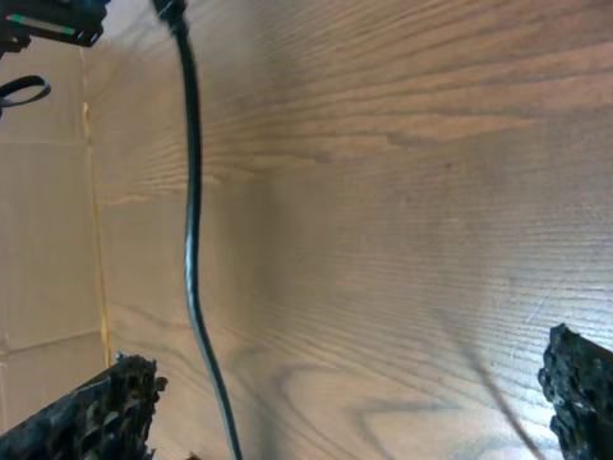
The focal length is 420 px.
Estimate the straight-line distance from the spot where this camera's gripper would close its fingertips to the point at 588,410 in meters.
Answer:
0.05

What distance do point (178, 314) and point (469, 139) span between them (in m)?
0.49

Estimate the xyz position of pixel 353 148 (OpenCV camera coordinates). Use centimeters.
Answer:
(3.8, -6.5, 32.9)

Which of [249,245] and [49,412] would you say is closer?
[49,412]

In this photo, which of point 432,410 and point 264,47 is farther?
point 264,47

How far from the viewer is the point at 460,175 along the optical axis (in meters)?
0.26

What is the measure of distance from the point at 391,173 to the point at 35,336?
79.9 cm

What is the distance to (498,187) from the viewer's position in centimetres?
24.3

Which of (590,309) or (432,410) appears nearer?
(590,309)

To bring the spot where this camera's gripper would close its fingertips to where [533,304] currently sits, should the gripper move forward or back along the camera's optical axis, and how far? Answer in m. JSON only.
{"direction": "forward", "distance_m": 0.138}

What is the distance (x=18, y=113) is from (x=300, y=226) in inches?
27.86

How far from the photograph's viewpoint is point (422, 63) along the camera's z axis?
0.28m

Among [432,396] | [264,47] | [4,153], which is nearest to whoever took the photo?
[432,396]

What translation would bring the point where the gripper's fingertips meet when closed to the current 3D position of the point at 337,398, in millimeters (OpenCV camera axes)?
(22, 114, 271)

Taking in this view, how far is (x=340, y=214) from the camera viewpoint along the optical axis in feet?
1.13

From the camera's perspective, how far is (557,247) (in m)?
0.22

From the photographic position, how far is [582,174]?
20.8 cm

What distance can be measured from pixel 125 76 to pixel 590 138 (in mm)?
687

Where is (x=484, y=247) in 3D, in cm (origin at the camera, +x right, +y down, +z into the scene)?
(11.2, 1.1, 25.3)

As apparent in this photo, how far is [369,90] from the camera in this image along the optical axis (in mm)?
311

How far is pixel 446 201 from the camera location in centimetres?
27.1

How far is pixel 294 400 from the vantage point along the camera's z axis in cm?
41.3

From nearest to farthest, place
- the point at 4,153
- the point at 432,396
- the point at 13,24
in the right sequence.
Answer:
the point at 13,24
the point at 432,396
the point at 4,153

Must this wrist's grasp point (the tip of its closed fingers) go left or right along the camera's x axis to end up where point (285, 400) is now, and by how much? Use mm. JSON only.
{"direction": "left", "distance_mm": 27}

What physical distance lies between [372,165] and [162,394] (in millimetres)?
556

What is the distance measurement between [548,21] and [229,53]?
12.98 inches

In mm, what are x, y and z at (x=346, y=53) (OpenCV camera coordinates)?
(32, -141, 326)
